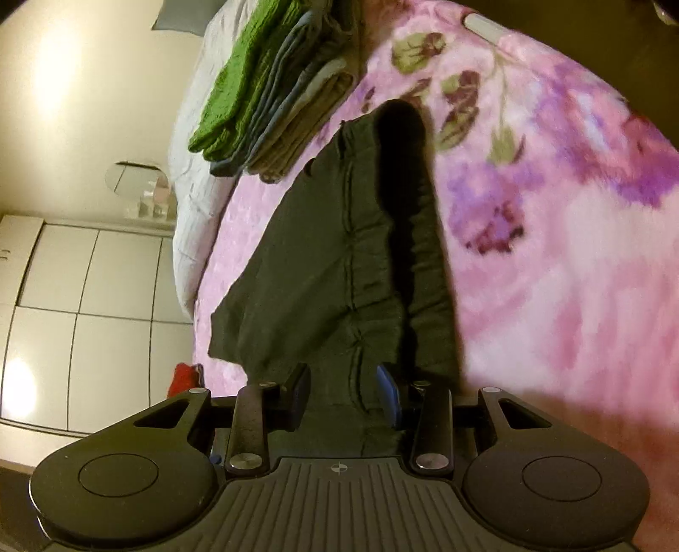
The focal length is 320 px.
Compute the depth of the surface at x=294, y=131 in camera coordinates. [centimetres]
34.3
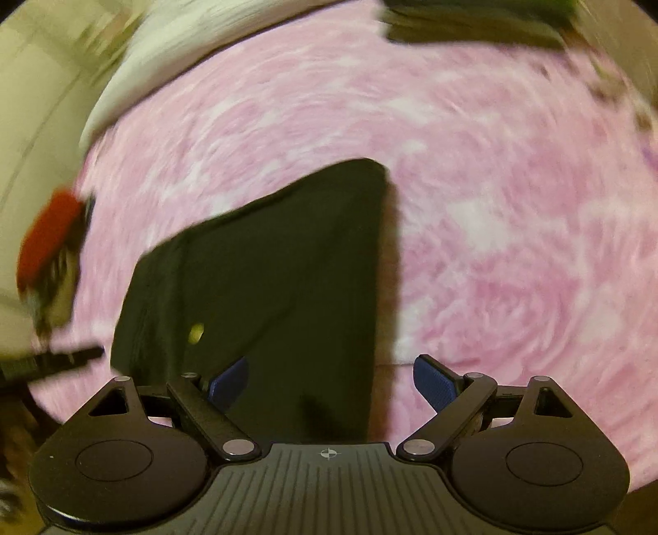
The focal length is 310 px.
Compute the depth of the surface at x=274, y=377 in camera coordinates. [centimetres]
20.6
